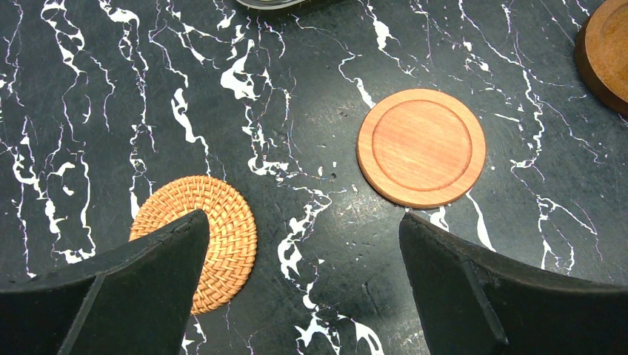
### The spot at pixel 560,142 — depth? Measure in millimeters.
224 millimeters

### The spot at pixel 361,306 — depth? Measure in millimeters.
212 millimeters

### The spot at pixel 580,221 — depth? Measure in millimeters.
210 millimeters

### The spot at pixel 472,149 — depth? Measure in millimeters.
223 millimeters

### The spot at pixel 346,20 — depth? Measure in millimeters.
269 millimeters

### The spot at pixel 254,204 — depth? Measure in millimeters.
237 millimeters

